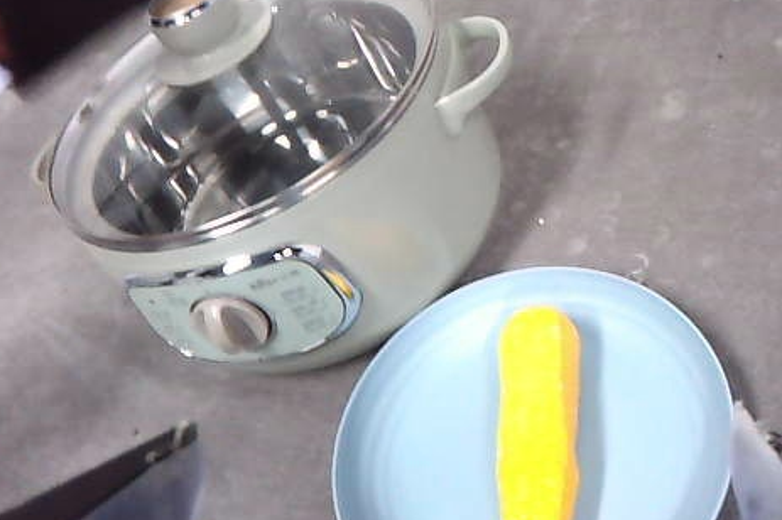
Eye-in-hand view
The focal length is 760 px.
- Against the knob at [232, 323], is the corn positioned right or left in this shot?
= right
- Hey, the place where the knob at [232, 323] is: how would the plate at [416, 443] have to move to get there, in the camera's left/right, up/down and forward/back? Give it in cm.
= left 9.1, up 6.6, back 2.5
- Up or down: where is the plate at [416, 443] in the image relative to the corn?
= down
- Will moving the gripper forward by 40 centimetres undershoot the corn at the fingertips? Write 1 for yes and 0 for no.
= 0
